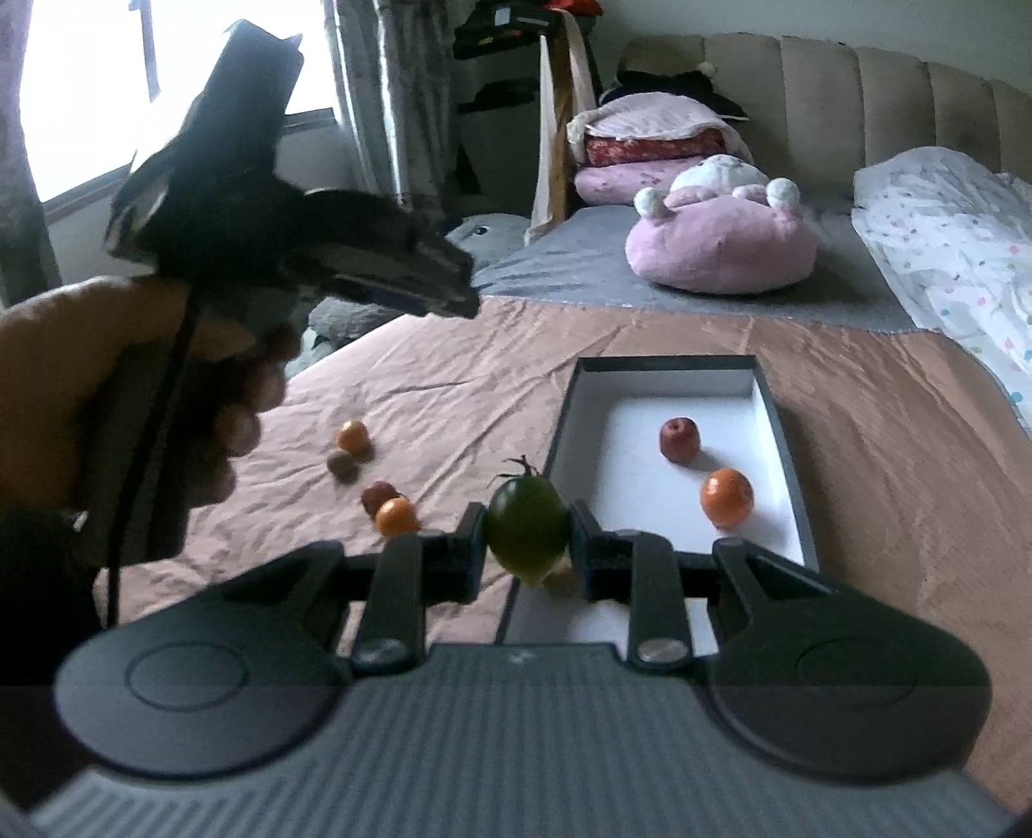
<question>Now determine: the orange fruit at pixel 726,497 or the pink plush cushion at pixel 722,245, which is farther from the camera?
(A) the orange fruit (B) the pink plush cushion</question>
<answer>(B) the pink plush cushion</answer>
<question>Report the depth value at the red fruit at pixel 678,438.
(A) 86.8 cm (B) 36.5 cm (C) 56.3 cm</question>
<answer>(B) 36.5 cm</answer>
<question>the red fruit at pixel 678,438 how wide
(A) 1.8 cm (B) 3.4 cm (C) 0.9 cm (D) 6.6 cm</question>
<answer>(B) 3.4 cm</answer>
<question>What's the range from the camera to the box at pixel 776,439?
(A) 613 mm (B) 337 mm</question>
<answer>(B) 337 mm</answer>
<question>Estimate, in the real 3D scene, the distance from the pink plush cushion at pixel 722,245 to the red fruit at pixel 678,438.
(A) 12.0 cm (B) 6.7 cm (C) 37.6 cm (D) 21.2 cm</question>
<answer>(C) 37.6 cm</answer>
